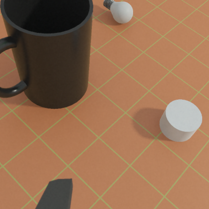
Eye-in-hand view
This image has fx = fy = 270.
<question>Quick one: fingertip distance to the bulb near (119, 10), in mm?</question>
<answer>About 299 mm from the bulb near (119, 10).</answer>
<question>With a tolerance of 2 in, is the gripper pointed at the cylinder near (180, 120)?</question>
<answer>No.</answer>
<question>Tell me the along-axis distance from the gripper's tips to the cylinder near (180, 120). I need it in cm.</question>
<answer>That'd be 15.9 cm.</answer>
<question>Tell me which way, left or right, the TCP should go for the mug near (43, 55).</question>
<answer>For the mug near (43, 55), it's left.</answer>
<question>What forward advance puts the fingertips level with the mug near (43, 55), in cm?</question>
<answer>The mug near (43, 55) is 14.1 cm ahead.</answer>
